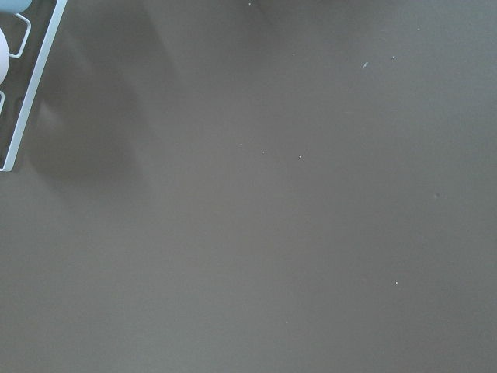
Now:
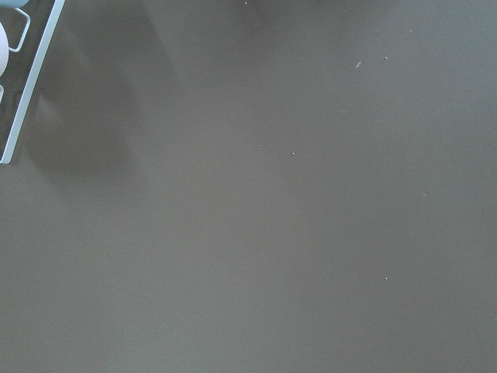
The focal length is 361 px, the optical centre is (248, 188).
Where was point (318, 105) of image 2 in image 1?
[325, 107]
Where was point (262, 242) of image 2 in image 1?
[269, 247]
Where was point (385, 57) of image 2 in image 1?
[392, 57]
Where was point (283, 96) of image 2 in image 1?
[288, 98]
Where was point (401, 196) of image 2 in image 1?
[412, 199]
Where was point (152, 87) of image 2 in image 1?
[155, 91]
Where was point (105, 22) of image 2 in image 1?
[106, 26]
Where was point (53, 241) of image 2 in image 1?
[56, 249]
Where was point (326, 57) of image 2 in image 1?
[332, 58]
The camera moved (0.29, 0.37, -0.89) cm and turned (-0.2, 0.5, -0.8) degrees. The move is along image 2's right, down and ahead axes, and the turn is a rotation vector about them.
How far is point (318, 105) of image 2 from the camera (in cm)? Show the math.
In image 1: (325, 107)
Lens distortion: small
Without the rotation = (325, 107) rotated by (0.2, -0.5, 0.8) degrees = (323, 107)
Shift in x = 323 − 318 = 5 px, too small to triangulate
Depth by eye ≈ 41.7 cm
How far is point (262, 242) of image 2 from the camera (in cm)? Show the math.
In image 1: (269, 247)
Lens distortion: small
Without the rotation = (269, 247) rotated by (0.2, -0.5, 0.8) degrees = (265, 246)
Shift in y = 246 − 242 = 4 px, too small to triangulate
Depth by eye ≈ 41.9 cm
